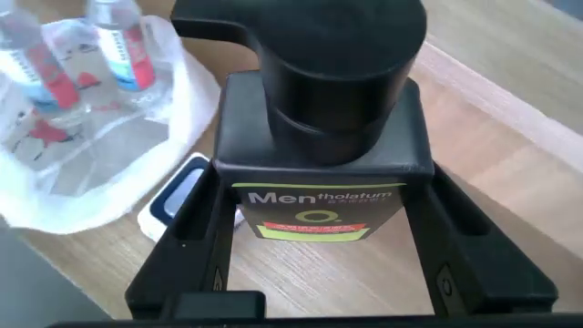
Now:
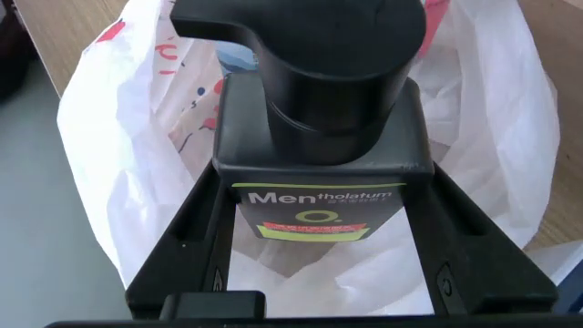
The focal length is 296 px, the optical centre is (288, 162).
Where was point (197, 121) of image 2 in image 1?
[20, 132]
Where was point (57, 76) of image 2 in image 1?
out of view
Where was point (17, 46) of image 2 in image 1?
out of view
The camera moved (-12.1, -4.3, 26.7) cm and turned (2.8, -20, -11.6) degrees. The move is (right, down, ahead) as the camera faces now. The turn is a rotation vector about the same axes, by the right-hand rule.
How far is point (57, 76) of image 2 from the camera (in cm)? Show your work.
Same point in image 1: out of view, so can't triangulate
Depth by eye: about 25.8 cm
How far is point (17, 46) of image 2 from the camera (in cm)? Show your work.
Same point in image 1: out of view, so can't triangulate
Depth by eye: about 104.7 cm
